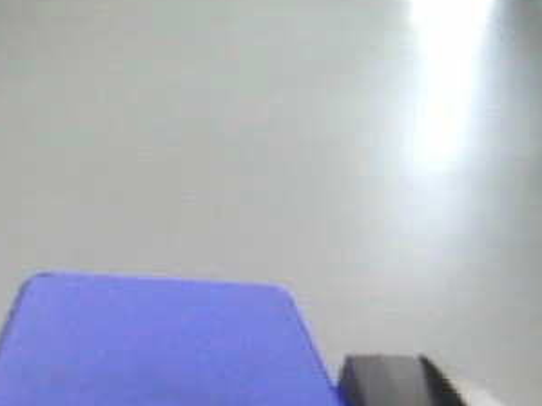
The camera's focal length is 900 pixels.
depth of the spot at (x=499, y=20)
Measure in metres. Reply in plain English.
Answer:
The range from the camera to the spot at (x=499, y=20) is 2.988 m.
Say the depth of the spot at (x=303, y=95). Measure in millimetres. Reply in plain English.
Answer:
The z-distance from the camera to the spot at (x=303, y=95) is 2487 mm.
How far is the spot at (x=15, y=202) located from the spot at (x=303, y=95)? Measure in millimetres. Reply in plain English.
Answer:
A string stretched from the spot at (x=15, y=202) to the spot at (x=303, y=95) would measure 897 mm.
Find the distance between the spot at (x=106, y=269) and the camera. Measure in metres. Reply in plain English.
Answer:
The distance from the camera to the spot at (x=106, y=269) is 1.773 m.
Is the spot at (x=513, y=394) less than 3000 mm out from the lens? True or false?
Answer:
True
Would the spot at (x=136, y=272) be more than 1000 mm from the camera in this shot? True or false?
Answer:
True
